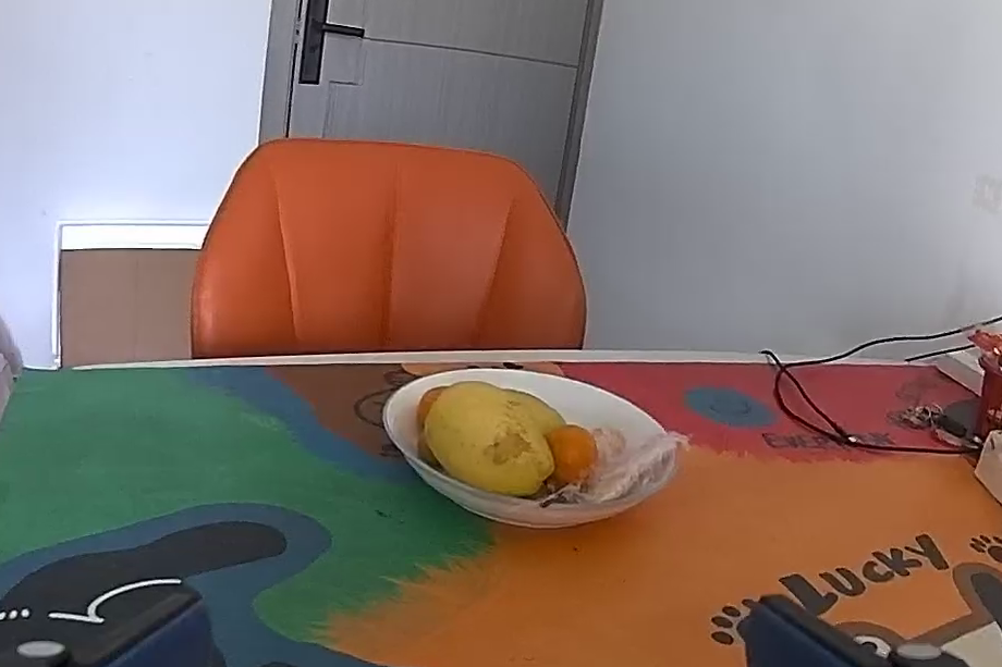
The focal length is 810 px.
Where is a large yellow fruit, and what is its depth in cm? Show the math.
Pixel: (483, 433)
Edge pixels: (426, 420), (551, 455)
Size in the image = sqrt((551 - 426)**2 + (455 - 420)**2) = 130 px
True size ~ 7.6 cm
Depth = focal length * true size / size in the image = 810 * 7.6 / 130 = 47.4 cm
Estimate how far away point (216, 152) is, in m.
1.890
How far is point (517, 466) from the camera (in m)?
0.466
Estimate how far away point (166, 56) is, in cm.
173.4
